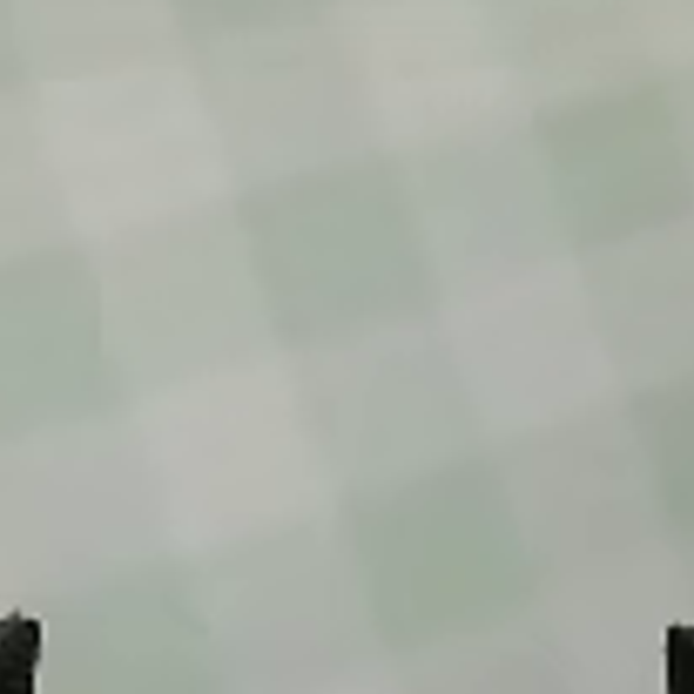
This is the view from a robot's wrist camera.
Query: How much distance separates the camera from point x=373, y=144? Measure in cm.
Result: Around 38.8 cm.
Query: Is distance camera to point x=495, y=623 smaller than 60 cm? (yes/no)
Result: Yes.
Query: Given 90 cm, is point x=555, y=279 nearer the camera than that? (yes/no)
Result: Yes.
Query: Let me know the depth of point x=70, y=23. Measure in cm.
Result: Around 37.3 cm.
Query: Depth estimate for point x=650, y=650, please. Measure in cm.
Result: Around 38.4 cm.
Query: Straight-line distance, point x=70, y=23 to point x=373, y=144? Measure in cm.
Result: Around 7.5 cm.
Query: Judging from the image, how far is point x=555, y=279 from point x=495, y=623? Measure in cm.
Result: Around 8.5 cm.
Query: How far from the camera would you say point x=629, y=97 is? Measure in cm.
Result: Around 40.9 cm.
